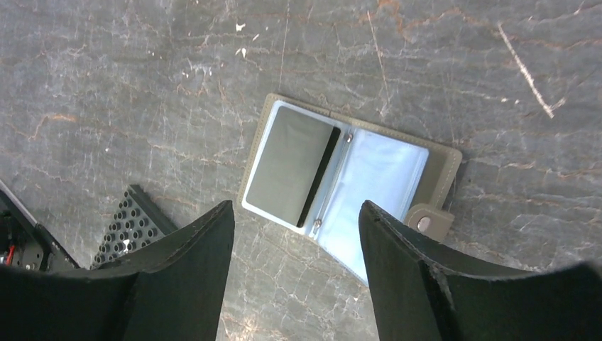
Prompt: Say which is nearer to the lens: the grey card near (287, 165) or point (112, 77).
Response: grey card near (287, 165)

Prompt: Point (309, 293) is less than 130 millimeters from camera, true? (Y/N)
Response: N

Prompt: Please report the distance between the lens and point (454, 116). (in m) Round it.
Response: 0.21

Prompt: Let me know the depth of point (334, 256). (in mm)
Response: 226

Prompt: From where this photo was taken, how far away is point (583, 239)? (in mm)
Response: 179

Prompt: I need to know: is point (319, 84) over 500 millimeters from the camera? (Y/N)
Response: N

